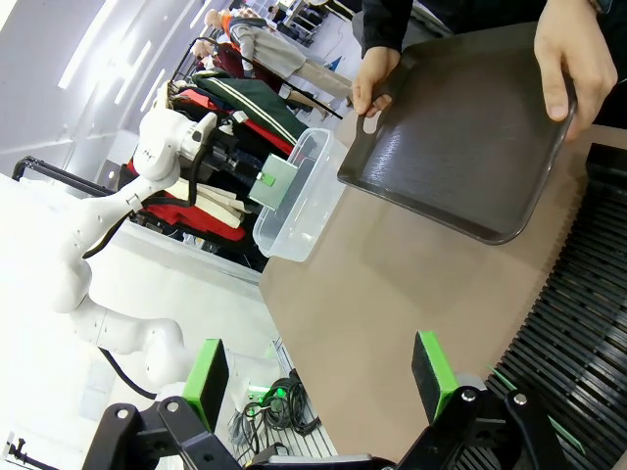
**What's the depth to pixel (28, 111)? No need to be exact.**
Approximately 80in.

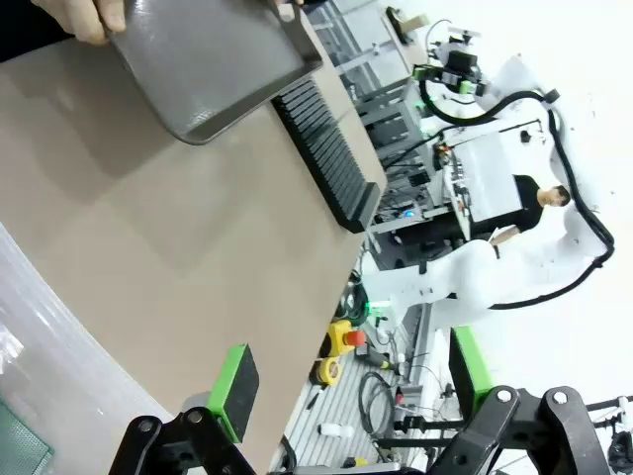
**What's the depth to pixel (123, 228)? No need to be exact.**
Approximately 14in.

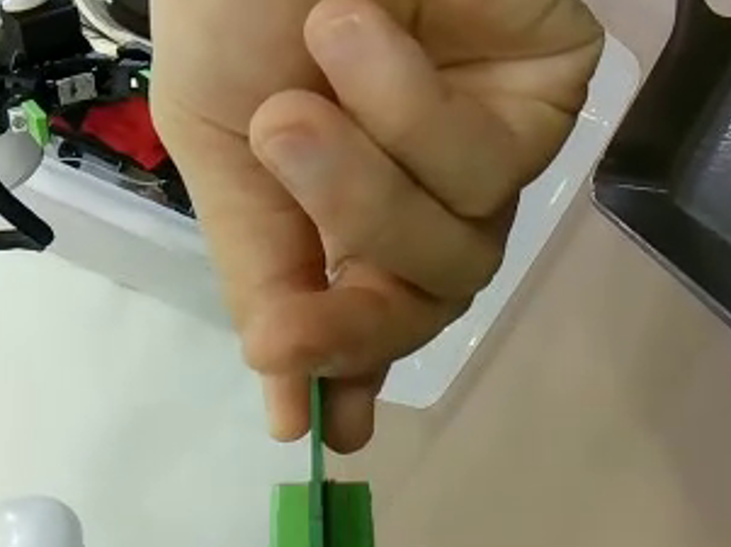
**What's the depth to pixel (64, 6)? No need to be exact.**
Approximately 26in.

